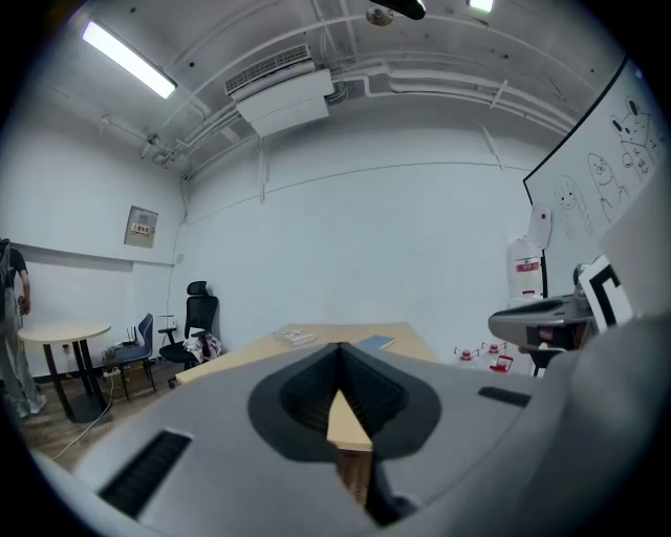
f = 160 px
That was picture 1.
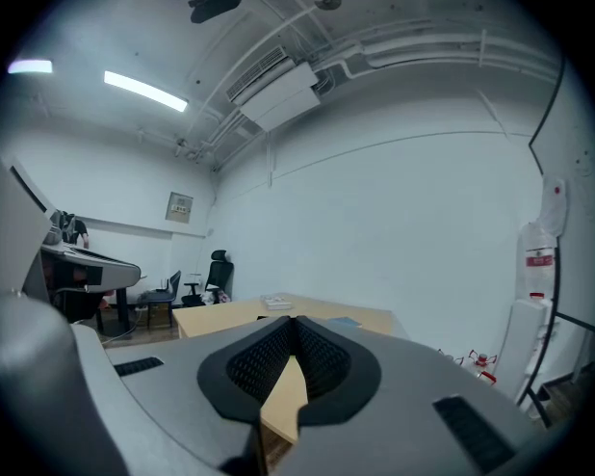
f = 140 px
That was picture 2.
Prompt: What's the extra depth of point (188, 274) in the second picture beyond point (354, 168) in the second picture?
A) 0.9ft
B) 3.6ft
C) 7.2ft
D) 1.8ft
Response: B

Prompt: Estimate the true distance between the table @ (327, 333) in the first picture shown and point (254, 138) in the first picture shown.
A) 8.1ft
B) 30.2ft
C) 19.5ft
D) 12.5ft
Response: A

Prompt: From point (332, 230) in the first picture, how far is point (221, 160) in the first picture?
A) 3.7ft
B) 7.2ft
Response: B

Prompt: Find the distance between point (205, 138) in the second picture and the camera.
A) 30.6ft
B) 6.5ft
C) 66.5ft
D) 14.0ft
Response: B

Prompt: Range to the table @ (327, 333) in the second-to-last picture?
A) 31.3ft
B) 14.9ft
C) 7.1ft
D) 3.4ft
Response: D

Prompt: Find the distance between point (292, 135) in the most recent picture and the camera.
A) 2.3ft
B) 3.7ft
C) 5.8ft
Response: C

